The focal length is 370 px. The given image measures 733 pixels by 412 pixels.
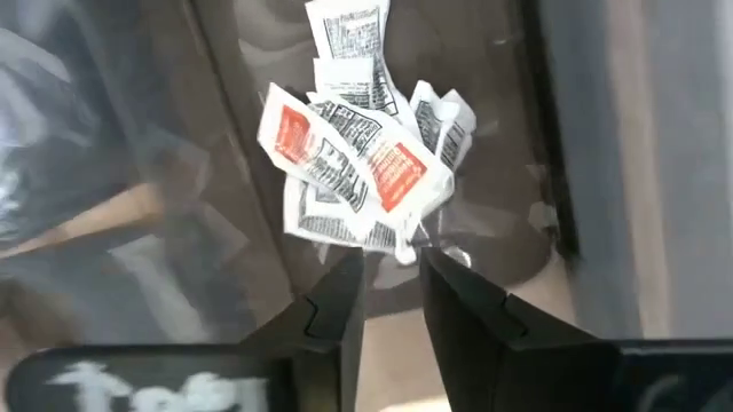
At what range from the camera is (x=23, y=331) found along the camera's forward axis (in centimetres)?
19.0

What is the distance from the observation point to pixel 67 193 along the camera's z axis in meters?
0.17

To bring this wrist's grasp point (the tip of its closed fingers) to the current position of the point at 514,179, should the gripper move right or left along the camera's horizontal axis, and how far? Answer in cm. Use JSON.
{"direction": "right", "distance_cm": 5.2}

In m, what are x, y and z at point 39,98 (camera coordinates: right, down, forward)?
(-0.122, -0.040, 0.139)

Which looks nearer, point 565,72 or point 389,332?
point 565,72

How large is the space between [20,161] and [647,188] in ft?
0.83

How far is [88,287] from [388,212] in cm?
15.6

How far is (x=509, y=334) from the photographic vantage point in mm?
61

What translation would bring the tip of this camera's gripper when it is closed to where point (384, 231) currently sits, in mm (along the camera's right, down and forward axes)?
(-3, -7, 42)

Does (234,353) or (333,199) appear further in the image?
(333,199)

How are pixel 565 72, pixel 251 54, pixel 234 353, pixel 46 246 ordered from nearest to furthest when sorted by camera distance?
pixel 234 353, pixel 565 72, pixel 251 54, pixel 46 246

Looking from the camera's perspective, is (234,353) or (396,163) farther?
(396,163)

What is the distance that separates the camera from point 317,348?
0.06 meters

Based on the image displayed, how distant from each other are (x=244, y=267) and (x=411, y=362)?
0.302 feet

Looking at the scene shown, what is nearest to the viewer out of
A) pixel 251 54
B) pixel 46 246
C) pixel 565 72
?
pixel 565 72

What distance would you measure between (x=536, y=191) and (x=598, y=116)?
0.04 meters

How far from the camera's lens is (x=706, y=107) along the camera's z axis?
138 mm

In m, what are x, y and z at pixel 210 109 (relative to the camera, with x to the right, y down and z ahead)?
(-0.065, -0.040, 0.155)

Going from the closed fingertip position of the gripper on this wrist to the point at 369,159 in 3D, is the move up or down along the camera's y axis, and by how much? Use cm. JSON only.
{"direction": "up", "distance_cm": 3.5}

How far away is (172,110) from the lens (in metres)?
0.16

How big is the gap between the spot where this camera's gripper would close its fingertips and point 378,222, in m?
0.04

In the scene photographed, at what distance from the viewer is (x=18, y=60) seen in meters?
0.13

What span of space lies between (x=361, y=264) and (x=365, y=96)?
6.9cm

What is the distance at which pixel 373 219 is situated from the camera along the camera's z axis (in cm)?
14.5

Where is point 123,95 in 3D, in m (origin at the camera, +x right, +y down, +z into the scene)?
(-0.100, -0.045, 0.153)

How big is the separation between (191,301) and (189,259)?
22 mm

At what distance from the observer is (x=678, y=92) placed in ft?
0.45
